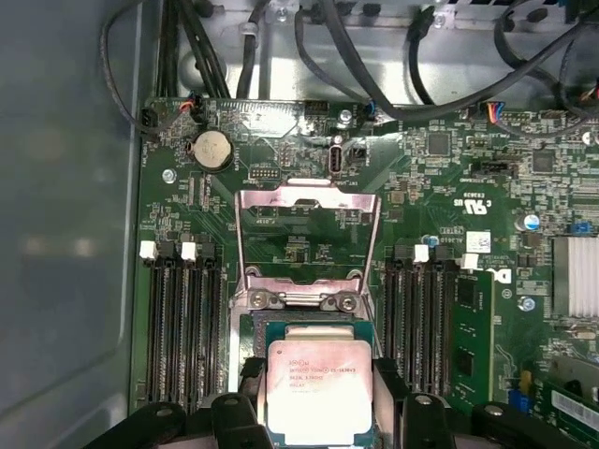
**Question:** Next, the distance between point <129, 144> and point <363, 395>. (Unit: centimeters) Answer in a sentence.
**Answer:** As the crow flies, point <129, 144> to point <363, 395> is 16.6 cm.

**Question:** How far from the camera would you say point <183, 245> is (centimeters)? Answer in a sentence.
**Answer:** From where the picture was taken, point <183, 245> is about 18.2 cm away.

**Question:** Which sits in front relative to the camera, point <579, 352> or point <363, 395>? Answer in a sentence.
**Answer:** Depth-wise, of point <579, 352> and point <363, 395>, the nearer is point <363, 395>.

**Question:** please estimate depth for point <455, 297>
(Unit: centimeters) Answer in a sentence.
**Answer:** The range from the camera to point <455, 297> is 18.9 cm.

